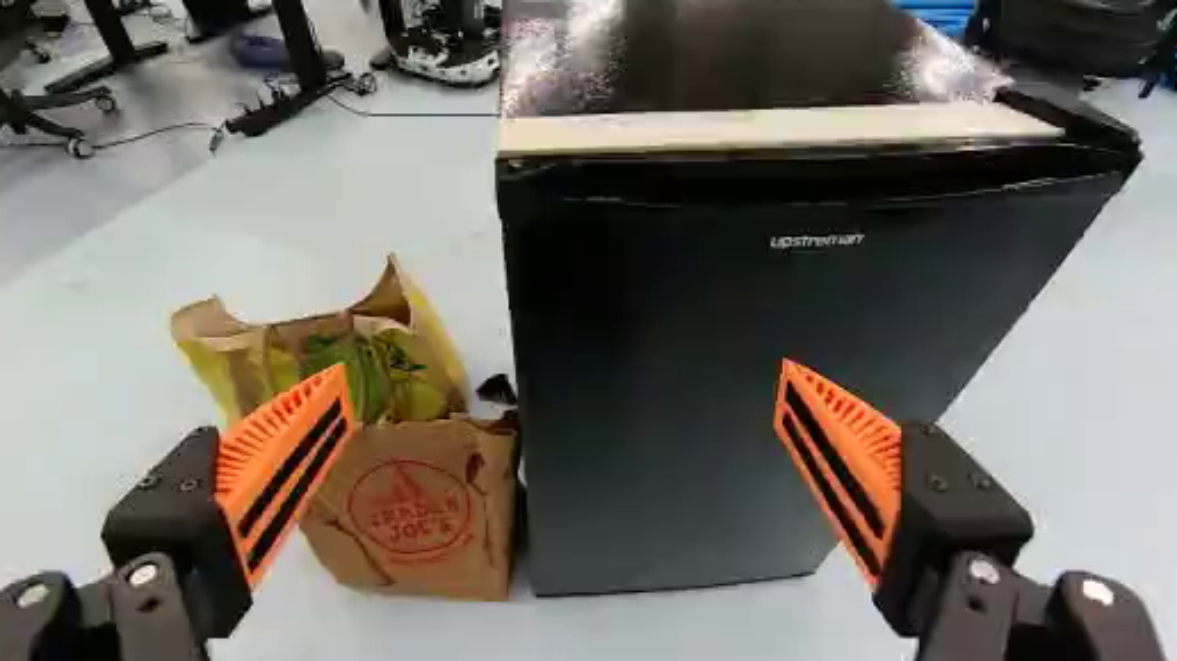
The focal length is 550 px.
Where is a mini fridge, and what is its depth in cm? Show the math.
Pixel: (717, 352)
Endpoints: (509, 299), (1049, 275)
Span in the image = sqrt((1049 - 509)^2 + (299 - 275)^2) = 541 px
Actual span: about 43.8 cm
Distance from the camera = focal length * actual span / span in the image = 550 * 43.8 / 541 = 44.5 cm
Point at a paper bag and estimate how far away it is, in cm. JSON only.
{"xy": [416, 523], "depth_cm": 79.6}
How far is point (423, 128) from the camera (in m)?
2.03
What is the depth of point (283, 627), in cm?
83.5
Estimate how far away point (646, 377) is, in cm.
48.7
